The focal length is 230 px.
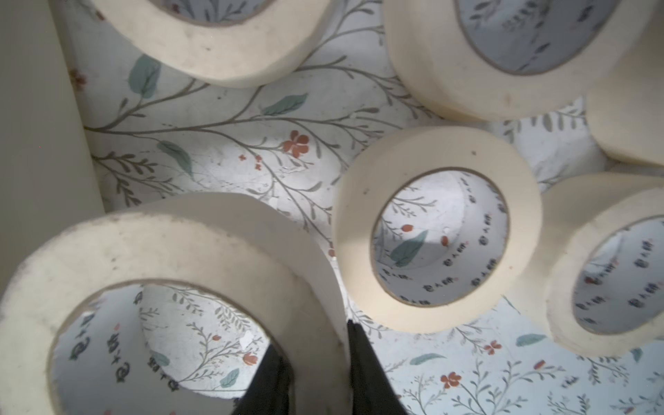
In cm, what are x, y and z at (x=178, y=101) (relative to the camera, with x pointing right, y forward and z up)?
(-8.3, 13.6, 5.6)

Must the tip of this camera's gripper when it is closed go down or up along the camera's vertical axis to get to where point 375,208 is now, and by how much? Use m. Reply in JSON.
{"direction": "up", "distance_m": 0.048}

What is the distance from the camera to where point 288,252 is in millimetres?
70

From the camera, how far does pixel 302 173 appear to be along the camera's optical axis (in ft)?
0.499

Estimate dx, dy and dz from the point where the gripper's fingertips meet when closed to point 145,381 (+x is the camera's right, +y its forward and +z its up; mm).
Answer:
(-79, 8, -23)

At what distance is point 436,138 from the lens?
0.115m

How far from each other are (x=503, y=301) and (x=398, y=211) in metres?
0.123

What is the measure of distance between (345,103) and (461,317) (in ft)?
0.479

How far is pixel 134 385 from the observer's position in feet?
0.324

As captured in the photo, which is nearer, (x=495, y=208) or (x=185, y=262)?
(x=185, y=262)

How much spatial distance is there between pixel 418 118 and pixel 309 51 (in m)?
0.076

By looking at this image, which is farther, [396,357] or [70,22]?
[396,357]

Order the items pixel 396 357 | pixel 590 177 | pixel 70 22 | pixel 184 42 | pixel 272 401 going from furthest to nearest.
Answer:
pixel 396 357, pixel 590 177, pixel 70 22, pixel 184 42, pixel 272 401

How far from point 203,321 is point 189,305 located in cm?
1.6

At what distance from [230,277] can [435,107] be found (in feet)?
0.440

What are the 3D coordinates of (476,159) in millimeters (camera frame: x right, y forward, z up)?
(80, 119, 21)

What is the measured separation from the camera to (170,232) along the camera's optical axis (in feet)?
0.203

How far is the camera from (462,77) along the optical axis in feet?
0.353

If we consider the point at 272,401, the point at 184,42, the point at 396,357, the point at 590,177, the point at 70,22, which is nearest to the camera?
the point at 272,401

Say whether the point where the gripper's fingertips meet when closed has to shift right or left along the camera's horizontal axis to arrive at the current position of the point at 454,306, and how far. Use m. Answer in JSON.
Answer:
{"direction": "right", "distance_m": 0.083}

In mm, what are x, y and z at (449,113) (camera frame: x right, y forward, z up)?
(73, 133, 48)

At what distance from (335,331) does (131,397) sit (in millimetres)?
95

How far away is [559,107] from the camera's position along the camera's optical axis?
0.375ft

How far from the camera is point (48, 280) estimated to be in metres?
0.065

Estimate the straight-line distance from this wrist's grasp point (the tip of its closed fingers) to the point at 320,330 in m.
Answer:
0.032

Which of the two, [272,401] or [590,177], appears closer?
[272,401]

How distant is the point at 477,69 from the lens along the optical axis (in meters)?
0.107
